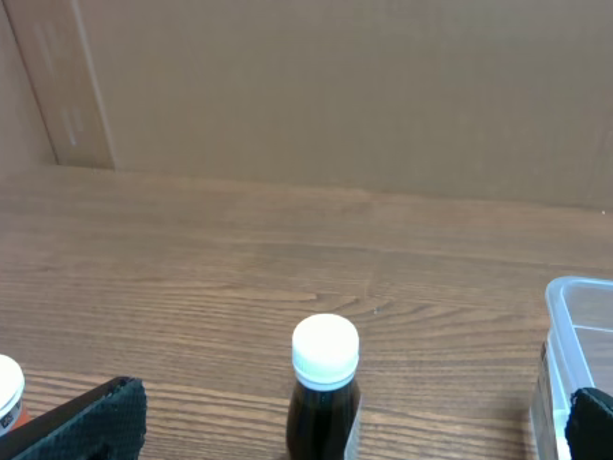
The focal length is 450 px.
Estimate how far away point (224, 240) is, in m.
0.480
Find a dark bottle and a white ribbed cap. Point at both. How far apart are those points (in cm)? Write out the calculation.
Dark bottle: at (324, 403), depth: about 18.7 cm
White ribbed cap: at (324, 335), depth: about 19.5 cm
Gap across the image: about 2.7 cm
Depth gap = 19.5 - 18.7 = 0.8 cm
Distance = sqrt(gap across the image^2 + depth gap^2) = sqrt(2.7^2 + 0.8^2) = 2.8 cm
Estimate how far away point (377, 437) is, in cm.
27.9
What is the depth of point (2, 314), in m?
0.362
